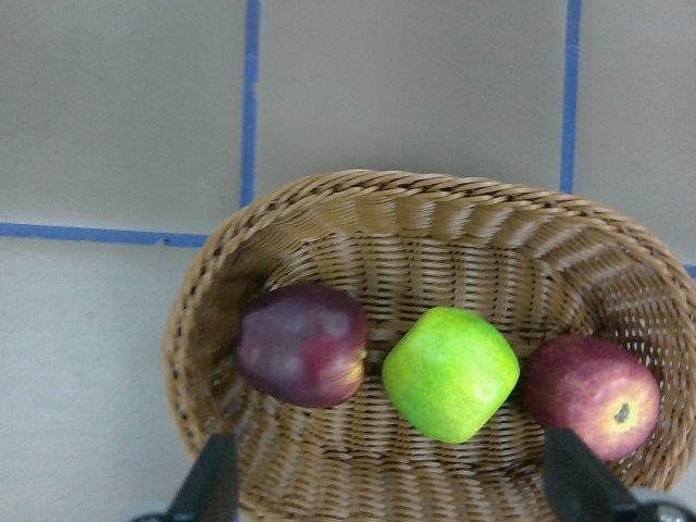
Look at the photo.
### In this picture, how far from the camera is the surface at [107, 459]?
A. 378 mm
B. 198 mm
A

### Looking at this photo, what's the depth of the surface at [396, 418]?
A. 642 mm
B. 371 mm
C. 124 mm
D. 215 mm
B

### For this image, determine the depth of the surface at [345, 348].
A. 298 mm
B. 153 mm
A

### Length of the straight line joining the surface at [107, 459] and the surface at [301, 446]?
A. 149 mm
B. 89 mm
A

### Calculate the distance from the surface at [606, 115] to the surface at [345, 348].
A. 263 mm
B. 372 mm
A

